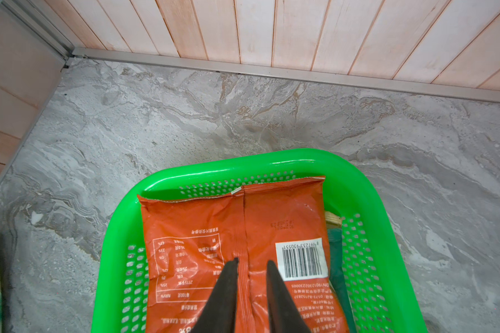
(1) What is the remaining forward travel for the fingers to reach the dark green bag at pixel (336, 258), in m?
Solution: 0.079 m
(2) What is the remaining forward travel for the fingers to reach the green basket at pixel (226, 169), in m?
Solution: 0.111 m
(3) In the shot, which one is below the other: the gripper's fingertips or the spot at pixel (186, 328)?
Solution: the spot at pixel (186, 328)
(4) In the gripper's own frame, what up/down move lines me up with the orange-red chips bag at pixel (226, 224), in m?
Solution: down: 0.046 m
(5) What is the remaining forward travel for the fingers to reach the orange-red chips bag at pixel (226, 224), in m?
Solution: 0.079 m
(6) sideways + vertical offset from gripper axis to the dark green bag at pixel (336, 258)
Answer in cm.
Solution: right: 9.3 cm and down: 9.2 cm
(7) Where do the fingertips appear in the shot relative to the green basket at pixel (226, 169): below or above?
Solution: below
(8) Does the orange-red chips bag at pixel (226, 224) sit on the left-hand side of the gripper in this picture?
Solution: yes
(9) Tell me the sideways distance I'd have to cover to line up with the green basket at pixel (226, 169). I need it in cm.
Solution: left: 2.8 cm
